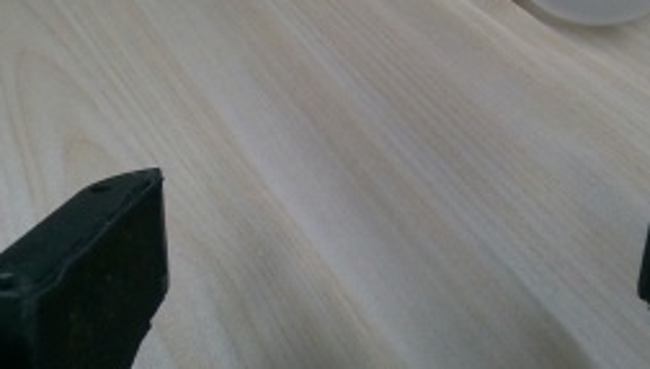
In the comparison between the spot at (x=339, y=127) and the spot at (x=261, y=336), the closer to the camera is the spot at (x=261, y=336).
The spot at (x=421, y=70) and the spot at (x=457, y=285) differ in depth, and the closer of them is the spot at (x=457, y=285).
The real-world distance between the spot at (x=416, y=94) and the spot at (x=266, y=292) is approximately 7 cm.
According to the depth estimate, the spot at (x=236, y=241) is 14 cm from the camera.
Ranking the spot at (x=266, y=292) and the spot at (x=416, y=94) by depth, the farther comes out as the spot at (x=416, y=94).
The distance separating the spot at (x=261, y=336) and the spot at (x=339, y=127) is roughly 6 cm.
